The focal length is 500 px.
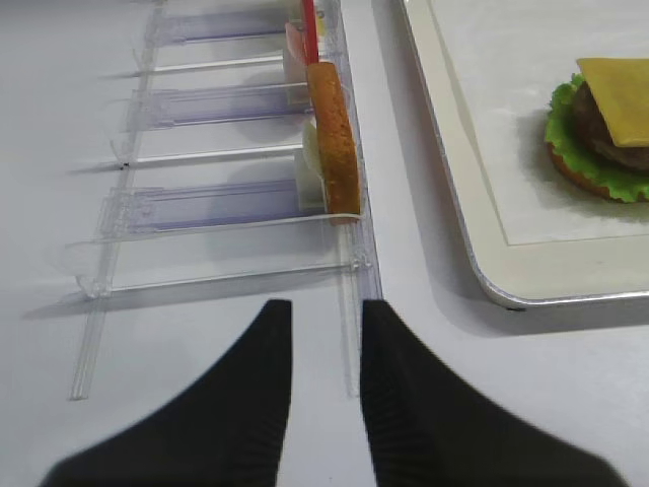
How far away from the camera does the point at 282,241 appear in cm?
33.6

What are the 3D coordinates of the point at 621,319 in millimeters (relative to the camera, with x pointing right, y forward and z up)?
(172, 292, -58)

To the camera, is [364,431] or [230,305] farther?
[230,305]

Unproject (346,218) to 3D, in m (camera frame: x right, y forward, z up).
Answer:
(0.012, 0.300, 0.001)

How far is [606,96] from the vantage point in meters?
0.32

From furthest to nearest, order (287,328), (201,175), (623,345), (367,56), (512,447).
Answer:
(367,56)
(201,175)
(623,345)
(287,328)
(512,447)

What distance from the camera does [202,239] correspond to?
0.34 metres

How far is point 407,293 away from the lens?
0.31 metres

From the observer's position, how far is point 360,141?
1.260ft

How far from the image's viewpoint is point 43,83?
0.45 metres

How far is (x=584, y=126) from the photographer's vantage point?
0.33m

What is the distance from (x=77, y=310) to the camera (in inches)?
12.39

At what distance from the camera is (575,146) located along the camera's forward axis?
1.099 feet

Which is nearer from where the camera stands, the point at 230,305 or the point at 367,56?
the point at 230,305

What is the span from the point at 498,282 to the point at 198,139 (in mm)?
247

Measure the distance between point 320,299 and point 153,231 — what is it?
0.13 m

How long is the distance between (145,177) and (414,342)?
1.063 feet

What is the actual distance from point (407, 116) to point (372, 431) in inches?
12.78

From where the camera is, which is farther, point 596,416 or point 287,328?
point 596,416

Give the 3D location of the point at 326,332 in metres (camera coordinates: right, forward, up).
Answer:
(0.000, 0.298, -0.067)

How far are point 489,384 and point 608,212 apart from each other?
146 mm

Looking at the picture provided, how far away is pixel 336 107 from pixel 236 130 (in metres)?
0.15

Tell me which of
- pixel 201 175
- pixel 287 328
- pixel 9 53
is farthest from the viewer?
pixel 9 53
